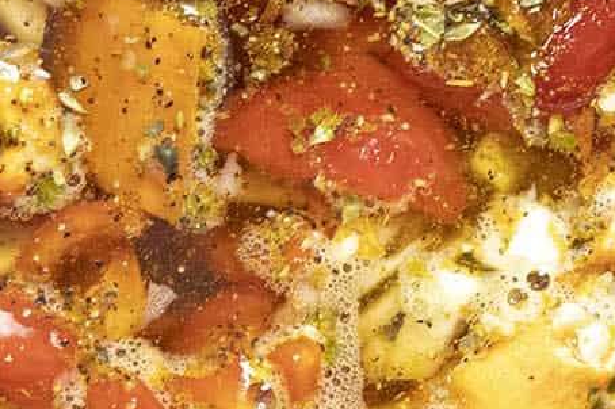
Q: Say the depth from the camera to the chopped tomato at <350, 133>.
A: The depth is 0.345 metres.
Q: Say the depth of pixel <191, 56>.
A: The depth is 0.343 metres.
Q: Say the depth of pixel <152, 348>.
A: The depth is 0.351 metres.
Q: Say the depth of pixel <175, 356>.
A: The depth is 0.351 metres.
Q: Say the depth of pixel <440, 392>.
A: The depth is 0.351 metres.
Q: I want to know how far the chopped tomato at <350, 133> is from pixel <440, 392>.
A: About 0.038 metres apart.
